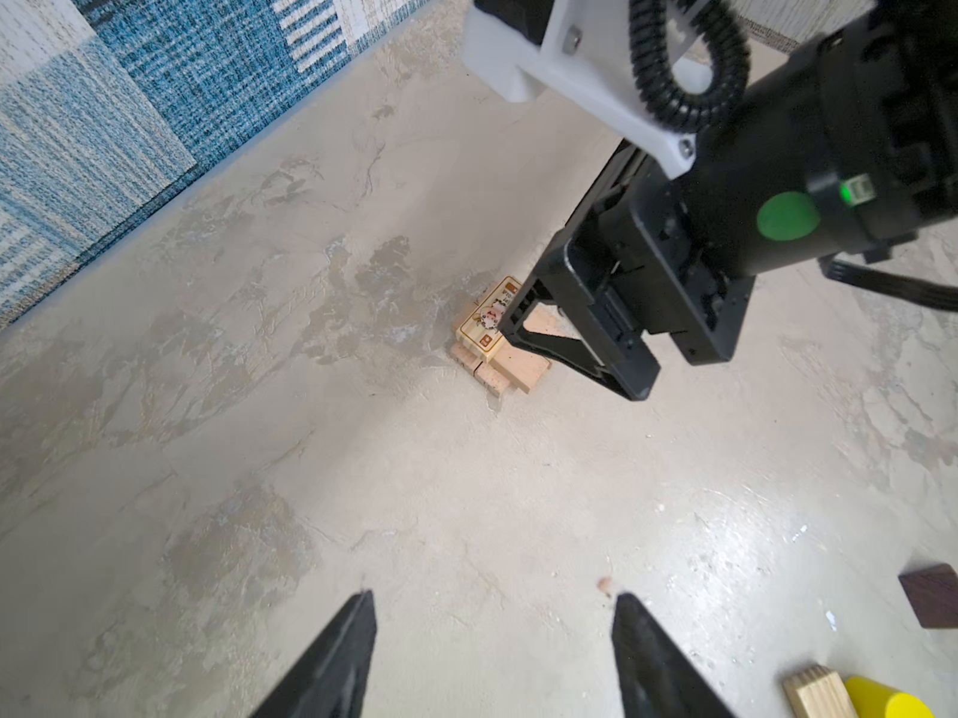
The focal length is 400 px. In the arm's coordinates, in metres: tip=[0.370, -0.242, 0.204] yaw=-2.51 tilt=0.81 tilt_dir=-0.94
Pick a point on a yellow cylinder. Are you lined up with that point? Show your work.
Yellow cylinder: at (870, 699)
Where the gripper would land if it went straight down: (490, 528)
Offset right in the picture ≈ 0.222 m
Offset up in the picture ≈ -0.086 m
Picture right, in the arm's axes = (cos(yaw), sin(yaw)) = (cos(-2.51), sin(-2.51)) = (-0.807, -0.590)
Picture up, in the arm's axes = (-sin(yaw), cos(yaw)) = (0.590, -0.807)
Move = offset right × picture right + offset up × picture up = 0.222 × (-0.807, -0.590) + (-0.086) × (0.590, -0.807) = (-0.230, -0.062) m
Goal = tip + move = (0.370, -0.242) + (-0.230, -0.062) = (0.140, -0.304) m
Distance to move = √((-0.230)² + (-0.062)²) = 0.238 m
Lined up (within 0.02 m)? 0.238 ≥ 0.02, so no
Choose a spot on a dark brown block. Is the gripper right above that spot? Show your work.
Dark brown block: at (938, 599)
Where the gripper would land if it went straight down: (490, 528)
Offset right in the picture ≈ 0.293 m
Offset up in the picture ≈ -0.041 m
Picture right, in the arm's axes = (cos(yaw), sin(yaw)) = (cos(-2.51), sin(-2.51)) = (-0.807, -0.590)
Picture up, in the arm's axes = (-sin(yaw), cos(yaw)) = (0.590, -0.807)
Move = offset right × picture right + offset up × picture up = 0.293 × (-0.807, -0.590) + (-0.041) × (0.590, -0.807) = (-0.261, -0.140) m
Goal = tip + move = (0.370, -0.242) + (-0.261, -0.140) = (0.109, -0.382) m
Distance to move = √((-0.261)² + (-0.140)²) = 0.296 m
Lined up (within 0.02 m)? 0.296 ≥ 0.02, so no
